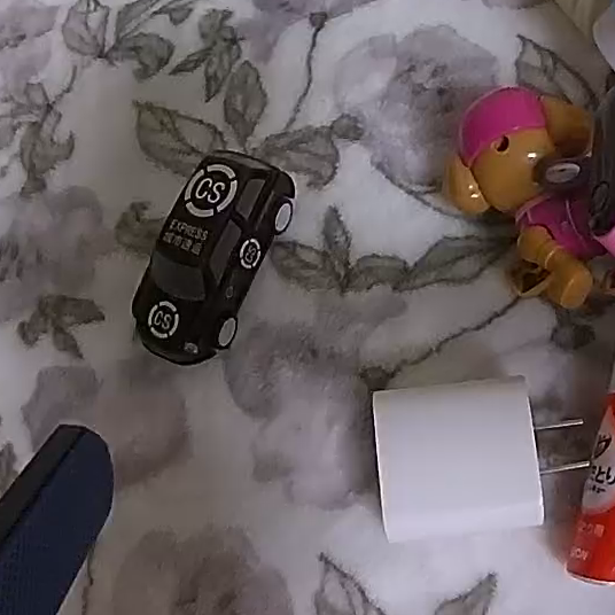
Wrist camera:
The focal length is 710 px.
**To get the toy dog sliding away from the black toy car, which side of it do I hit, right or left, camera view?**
left

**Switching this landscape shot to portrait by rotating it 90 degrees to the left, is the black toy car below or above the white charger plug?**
below

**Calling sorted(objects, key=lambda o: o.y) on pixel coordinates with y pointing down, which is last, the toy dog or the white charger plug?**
the white charger plug

